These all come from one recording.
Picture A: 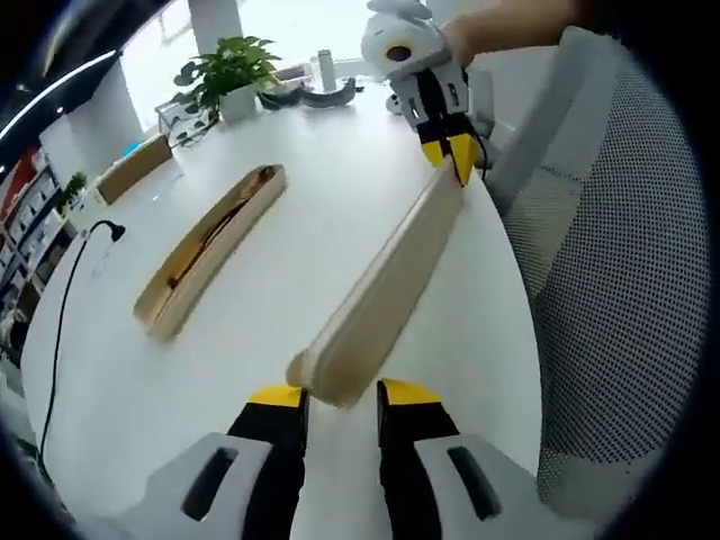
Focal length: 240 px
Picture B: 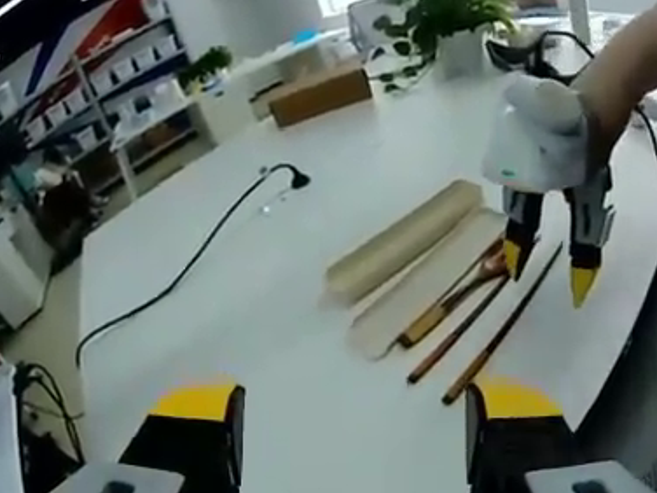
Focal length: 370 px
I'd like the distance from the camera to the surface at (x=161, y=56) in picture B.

Roughly 4.41 meters.

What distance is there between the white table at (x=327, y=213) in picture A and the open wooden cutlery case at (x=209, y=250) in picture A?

Roughly 0.12 meters.

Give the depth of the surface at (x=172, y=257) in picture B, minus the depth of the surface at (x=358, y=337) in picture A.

0.58 meters.

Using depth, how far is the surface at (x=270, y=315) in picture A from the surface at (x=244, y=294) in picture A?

Roughly 0.03 meters.

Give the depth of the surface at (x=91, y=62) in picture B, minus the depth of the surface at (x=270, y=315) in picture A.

3.89 meters.

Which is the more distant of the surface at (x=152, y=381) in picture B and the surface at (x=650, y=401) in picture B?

The surface at (x=152, y=381) in picture B.

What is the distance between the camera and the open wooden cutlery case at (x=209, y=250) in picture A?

Roughly 0.18 meters.

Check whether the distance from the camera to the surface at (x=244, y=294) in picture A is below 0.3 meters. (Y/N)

Y.

